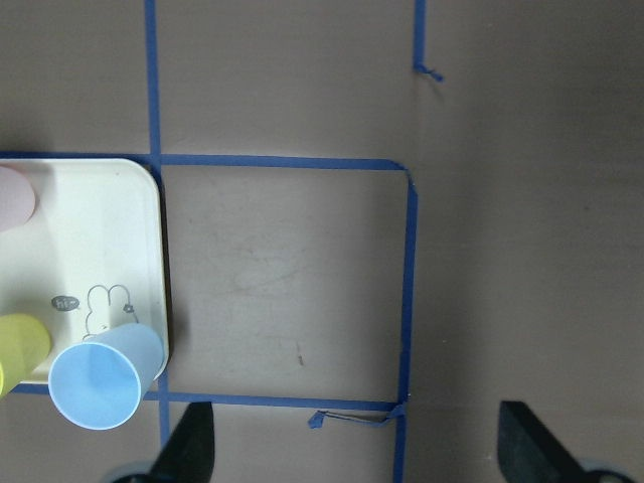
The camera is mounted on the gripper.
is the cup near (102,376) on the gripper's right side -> No.
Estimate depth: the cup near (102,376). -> It's roughly 439 mm from the lens.
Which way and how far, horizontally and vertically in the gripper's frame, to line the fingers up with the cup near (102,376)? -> It's 224 mm left and 99 mm down.
